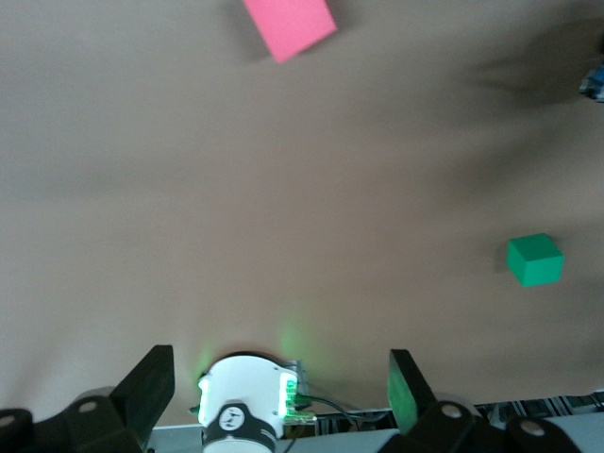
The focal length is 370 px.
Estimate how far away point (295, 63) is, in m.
0.385
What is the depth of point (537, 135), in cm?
43.7
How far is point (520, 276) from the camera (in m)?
0.515
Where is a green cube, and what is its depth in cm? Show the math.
Pixel: (535, 260)
Opposite edges: (531, 236), (539, 284)
Span in pixels = √((539 - 531)² + (284 - 236)²) = 49 px
Physical span ≈ 6.9 cm
Depth = focal length × physical span / span in pixels = 370 × 6.9 / 49 = 52.1 cm
